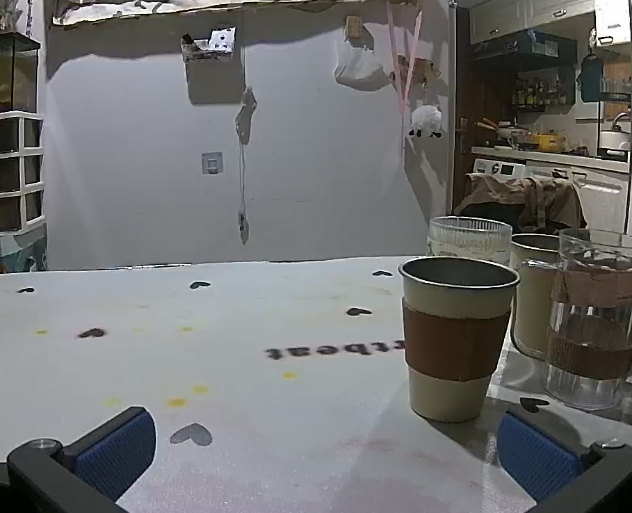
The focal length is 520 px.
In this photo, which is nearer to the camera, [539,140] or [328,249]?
[328,249]

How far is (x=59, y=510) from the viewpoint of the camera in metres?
0.069

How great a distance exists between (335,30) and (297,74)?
16.1 cm

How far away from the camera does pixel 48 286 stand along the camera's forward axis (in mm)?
665

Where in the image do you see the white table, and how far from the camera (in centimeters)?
(224, 353), 46.3 centimeters

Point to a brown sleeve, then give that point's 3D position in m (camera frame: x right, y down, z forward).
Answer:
[457,338], at (0.090, 0.051, 0.319)

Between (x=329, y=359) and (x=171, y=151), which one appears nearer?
(x=329, y=359)

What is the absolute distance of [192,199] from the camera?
1.352 metres

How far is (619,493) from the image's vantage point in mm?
73

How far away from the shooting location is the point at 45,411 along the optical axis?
0.341m

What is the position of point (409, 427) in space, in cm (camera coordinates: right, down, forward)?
(6.5, 11.7, 34.0)

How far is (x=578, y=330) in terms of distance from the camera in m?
0.348

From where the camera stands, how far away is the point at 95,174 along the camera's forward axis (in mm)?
1290

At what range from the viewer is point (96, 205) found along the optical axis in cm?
130.5

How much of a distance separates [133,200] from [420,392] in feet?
3.775

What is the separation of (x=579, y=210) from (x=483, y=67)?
2409 mm

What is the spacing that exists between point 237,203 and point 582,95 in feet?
8.381

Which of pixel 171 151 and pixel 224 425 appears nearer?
pixel 224 425

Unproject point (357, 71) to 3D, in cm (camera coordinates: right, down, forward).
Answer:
(10.9, -50.2, 134.5)
